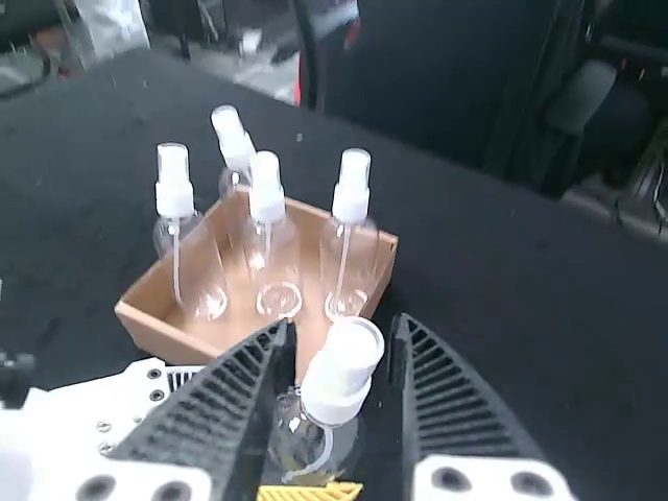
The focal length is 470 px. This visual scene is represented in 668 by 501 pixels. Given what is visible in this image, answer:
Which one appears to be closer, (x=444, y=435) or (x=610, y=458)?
(x=444, y=435)

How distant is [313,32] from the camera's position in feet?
2.392

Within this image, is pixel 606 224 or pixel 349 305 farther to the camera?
pixel 606 224

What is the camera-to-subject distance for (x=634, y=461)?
304 mm

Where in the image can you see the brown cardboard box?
(157,312)

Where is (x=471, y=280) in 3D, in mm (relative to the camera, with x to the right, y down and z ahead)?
(121, 29, 400)

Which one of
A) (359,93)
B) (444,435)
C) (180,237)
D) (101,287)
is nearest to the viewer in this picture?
(444,435)

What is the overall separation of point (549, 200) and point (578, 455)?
24.0 cm

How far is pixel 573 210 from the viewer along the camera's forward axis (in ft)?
1.474

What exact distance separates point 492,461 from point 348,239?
0.773ft

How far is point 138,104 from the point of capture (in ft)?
1.884

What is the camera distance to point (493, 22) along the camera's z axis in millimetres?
598

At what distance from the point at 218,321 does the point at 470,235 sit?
235 millimetres

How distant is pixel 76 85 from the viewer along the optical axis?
0.606 m

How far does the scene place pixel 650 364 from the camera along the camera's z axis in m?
0.348

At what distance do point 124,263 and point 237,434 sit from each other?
362 mm

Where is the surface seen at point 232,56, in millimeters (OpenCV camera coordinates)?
(-447, -879, 2213)

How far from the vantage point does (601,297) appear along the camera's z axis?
386 millimetres
